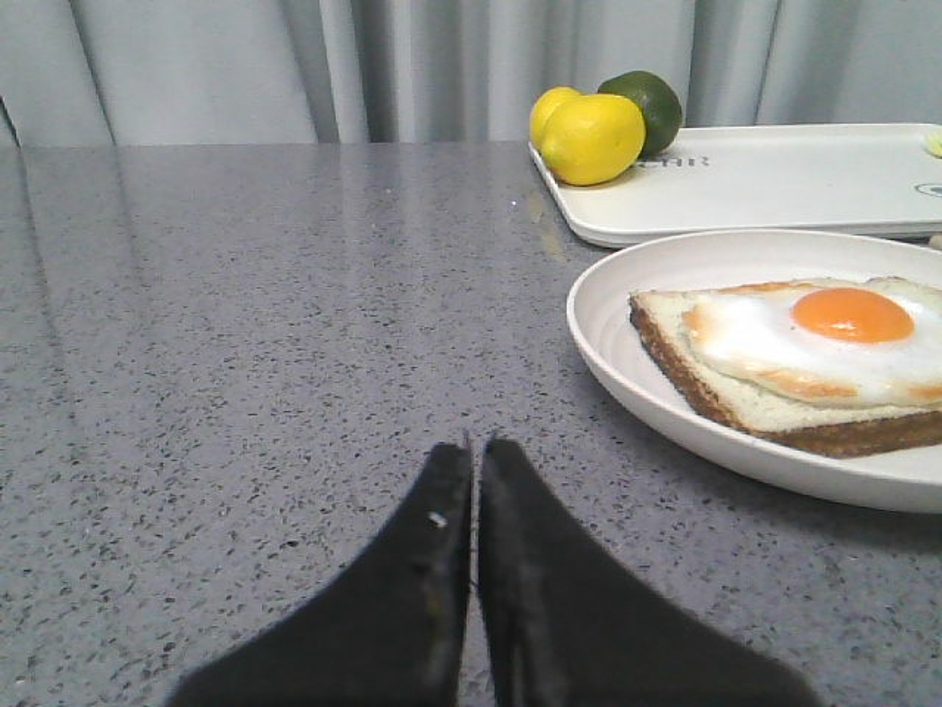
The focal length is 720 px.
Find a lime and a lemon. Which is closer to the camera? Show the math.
Lime: at (646, 105), depth ≈ 55.9 cm
Lemon: at (592, 139), depth ≈ 49.8 cm
Depths: 49.8 < 55.9
Answer: lemon
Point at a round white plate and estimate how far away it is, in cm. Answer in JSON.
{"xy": [649, 398], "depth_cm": 22.0}
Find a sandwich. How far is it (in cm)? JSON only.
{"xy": [802, 355], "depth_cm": 25.0}
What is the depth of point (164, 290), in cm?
37.5
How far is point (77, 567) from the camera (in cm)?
20.3
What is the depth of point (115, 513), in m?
0.223
